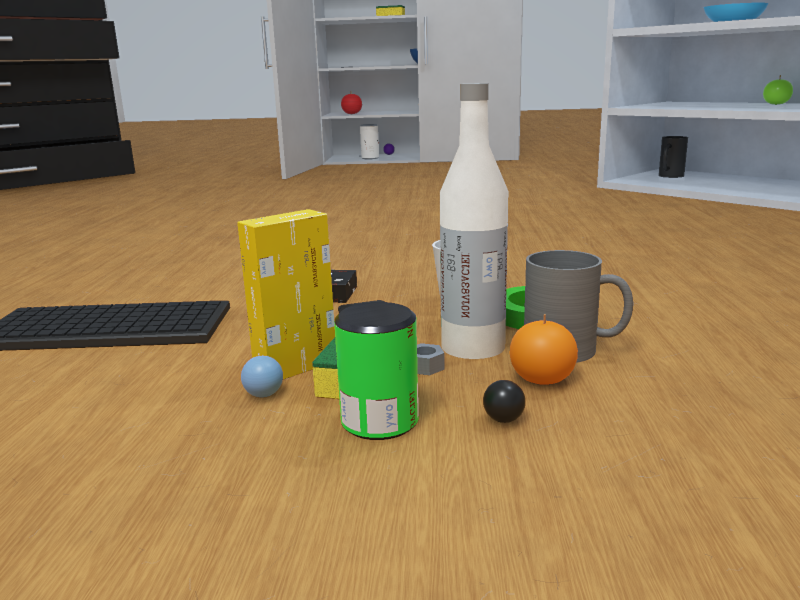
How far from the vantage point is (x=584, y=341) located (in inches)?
29.84

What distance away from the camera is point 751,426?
24.38 inches

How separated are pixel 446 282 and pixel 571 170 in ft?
4.910

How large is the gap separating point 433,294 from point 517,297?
134 mm

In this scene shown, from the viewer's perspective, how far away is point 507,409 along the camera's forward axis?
619mm

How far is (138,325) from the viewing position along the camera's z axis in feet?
2.861

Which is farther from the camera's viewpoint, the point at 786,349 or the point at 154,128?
the point at 154,128

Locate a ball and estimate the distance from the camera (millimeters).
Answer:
(261, 376), 682 millimeters

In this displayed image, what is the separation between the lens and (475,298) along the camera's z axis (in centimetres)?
75.8

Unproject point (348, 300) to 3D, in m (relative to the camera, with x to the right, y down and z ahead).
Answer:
(-0.075, 0.001, 0.994)

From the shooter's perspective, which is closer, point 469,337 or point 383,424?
point 383,424

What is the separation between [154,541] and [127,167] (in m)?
2.039

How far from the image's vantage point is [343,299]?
0.982m

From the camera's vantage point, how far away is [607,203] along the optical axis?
5.305ft

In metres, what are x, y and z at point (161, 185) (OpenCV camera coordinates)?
(-0.737, -0.354, 2.101)

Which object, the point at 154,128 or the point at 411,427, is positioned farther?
the point at 154,128

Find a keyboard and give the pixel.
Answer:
(111, 325)

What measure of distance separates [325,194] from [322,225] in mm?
1151

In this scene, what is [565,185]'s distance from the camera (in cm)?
187.4
